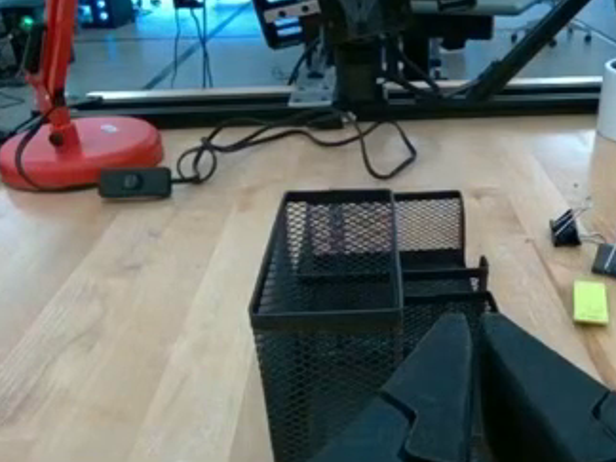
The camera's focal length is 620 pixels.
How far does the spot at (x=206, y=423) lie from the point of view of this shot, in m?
approximately 0.321m

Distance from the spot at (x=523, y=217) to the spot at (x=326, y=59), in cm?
approximately 44.4cm

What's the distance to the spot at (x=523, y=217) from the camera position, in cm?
approximately 47.9cm

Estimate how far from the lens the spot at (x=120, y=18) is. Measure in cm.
approximately 535.2cm

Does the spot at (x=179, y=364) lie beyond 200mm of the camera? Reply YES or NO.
YES

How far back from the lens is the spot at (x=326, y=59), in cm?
approximately 83.5cm

